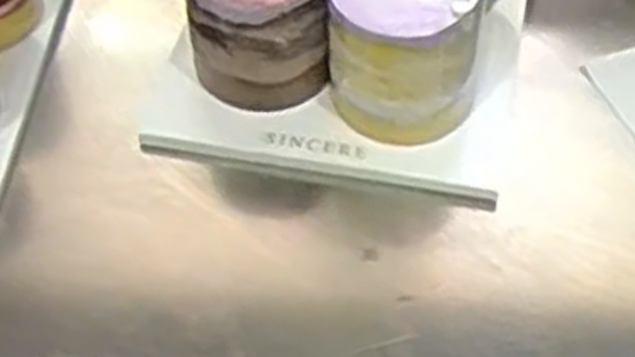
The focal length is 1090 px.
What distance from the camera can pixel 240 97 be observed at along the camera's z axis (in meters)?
0.452

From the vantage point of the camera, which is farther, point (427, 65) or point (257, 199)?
point (257, 199)

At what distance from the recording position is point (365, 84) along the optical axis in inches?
17.00

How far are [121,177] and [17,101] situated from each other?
0.455ft

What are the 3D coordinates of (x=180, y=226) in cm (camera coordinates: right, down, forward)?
(-7.9, 2.8, 63.2)

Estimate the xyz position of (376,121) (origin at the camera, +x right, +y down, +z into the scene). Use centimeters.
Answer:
(2.3, -2.3, 43.4)

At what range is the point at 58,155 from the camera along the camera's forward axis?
1.849 ft

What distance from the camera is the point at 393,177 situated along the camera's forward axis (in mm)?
438

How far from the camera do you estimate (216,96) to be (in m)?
0.462

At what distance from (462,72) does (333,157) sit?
63mm

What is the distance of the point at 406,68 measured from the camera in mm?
413

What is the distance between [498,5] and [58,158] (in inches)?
9.40

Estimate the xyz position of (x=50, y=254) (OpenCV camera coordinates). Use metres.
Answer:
(-0.159, 0.045, 0.641)

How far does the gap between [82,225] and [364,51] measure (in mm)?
263

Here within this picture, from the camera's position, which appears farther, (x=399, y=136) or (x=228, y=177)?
(x=228, y=177)

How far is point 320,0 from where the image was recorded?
42.7 cm

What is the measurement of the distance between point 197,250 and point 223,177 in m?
0.167

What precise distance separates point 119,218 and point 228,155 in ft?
0.635

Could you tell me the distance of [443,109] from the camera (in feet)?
1.420

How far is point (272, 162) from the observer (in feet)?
1.463
